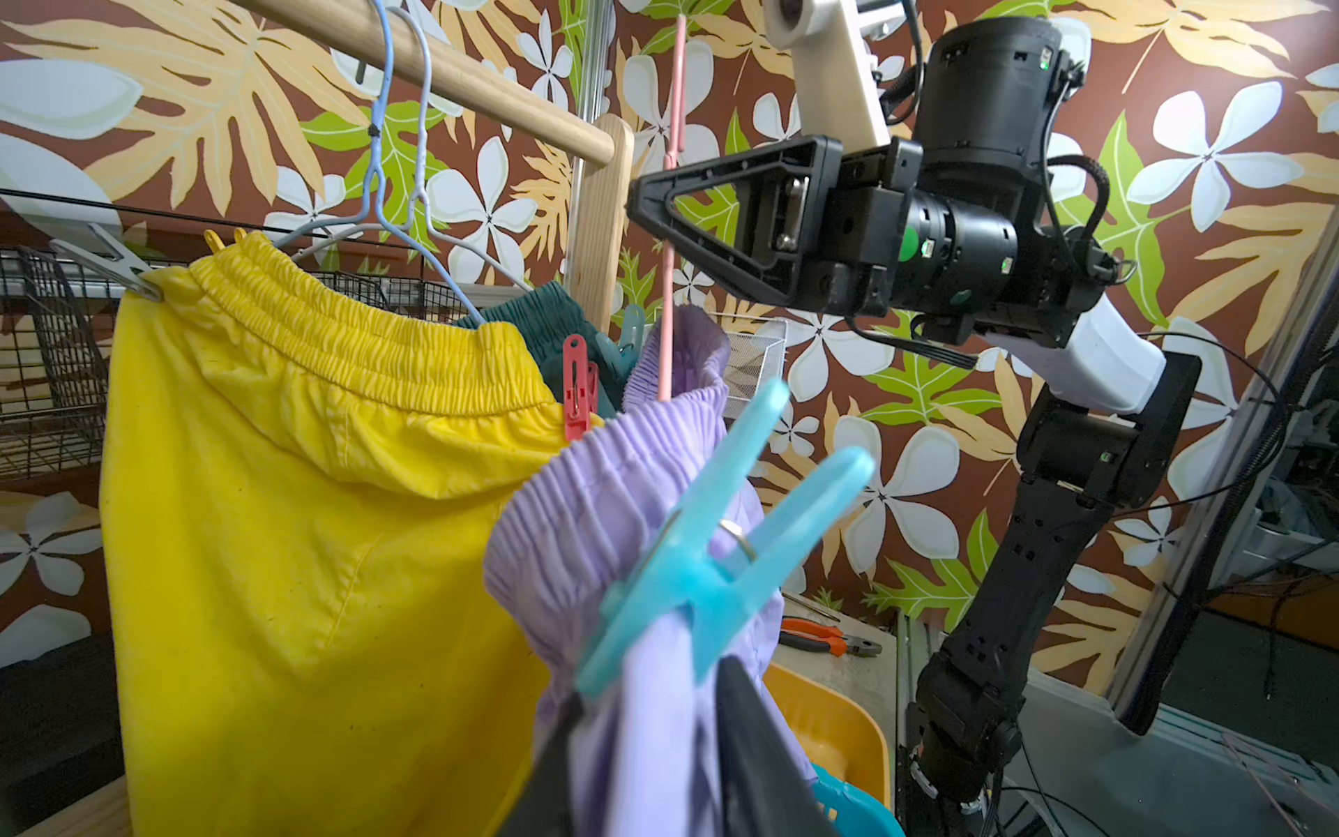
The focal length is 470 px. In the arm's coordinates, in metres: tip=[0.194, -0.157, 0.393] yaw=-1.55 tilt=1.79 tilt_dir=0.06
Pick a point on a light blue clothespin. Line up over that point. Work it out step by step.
Light blue clothespin: pixel (690, 577)
Going straight down, the gripper lands at: (667, 679)
Offset right in the picture: about 0.000 m
Offset up in the picture: about -0.004 m
Picture right, in the arm's axes = (cos(yaw), sin(yaw)) = (cos(-1.55), sin(-1.55)) = (0.021, -1.000)
Picture up, in the arm's axes = (-sin(yaw), cos(yaw)) = (1.000, 0.021)
Move = offset right * picture right + offset up * picture up = 0.000 * (0.021, -1.000) + (-0.004) * (1.000, 0.021) = (-0.004, 0.000) m
New position = tip + move = (0.194, -0.157) + (-0.004, 0.000) = (0.190, -0.157) m
Length of the move = sqrt((-0.004)^2 + 0.000^2) = 0.004 m
Already lined up (within 0.02 m)? 0.004 < 0.02, so yes
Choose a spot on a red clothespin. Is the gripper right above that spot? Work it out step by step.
Red clothespin: pixel (579, 370)
Going straight down, the gripper lands at: (667, 679)
Offset right in the picture: about -0.052 m
Offset up in the picture: about 0.162 m
Picture right, in the arm's axes = (cos(yaw), sin(yaw)) = (cos(-1.55), sin(-1.55)) = (0.021, -1.000)
Picture up, in the arm's axes = (-sin(yaw), cos(yaw)) = (1.000, 0.021)
Move = offset right * picture right + offset up * picture up = -0.052 * (0.021, -1.000) + 0.162 * (1.000, 0.021) = (0.161, 0.055) m
New position = tip + move = (0.194, -0.157) + (0.161, 0.055) = (0.355, -0.102) m
Length of the move = sqrt(0.161^2 + 0.055^2) = 0.170 m
Lined up (within 0.02 m)? 0.170 >= 0.02, so no
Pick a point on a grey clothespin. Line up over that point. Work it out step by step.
Grey clothespin: pixel (127, 274)
Going straight down, the gripper lands at: (667, 679)
Offset right in the picture: about -0.363 m
Offset up in the picture: about 0.239 m
Picture right, in the arm's axes = (cos(yaw), sin(yaw)) = (cos(-1.55), sin(-1.55)) = (0.021, -1.000)
Picture up, in the arm's axes = (-sin(yaw), cos(yaw)) = (1.000, 0.021)
Move = offset right * picture right + offset up * picture up = -0.363 * (0.021, -1.000) + 0.239 * (1.000, 0.021) = (0.231, 0.368) m
New position = tip + move = (0.194, -0.157) + (0.231, 0.368) = (0.425, 0.211) m
Length of the move = sqrt(0.231^2 + 0.368^2) = 0.434 m
Already lined up (within 0.02 m)? 0.434 >= 0.02, so no
